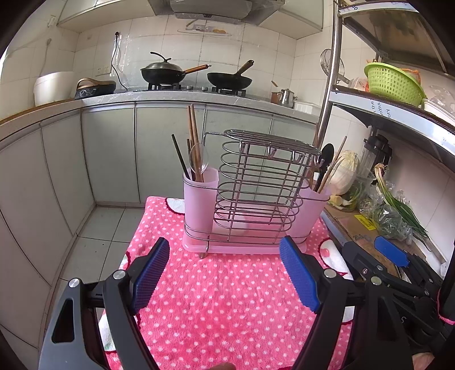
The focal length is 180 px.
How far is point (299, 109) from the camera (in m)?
1.09
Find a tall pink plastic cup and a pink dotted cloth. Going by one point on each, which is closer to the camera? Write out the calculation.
Tall pink plastic cup: at (199, 195), depth ~ 27.8 cm
Pink dotted cloth: at (236, 308), depth ~ 25.1 cm
Comparison: 25.1 < 27.8
Answer: pink dotted cloth
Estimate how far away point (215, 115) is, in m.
0.90
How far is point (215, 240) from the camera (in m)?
0.33
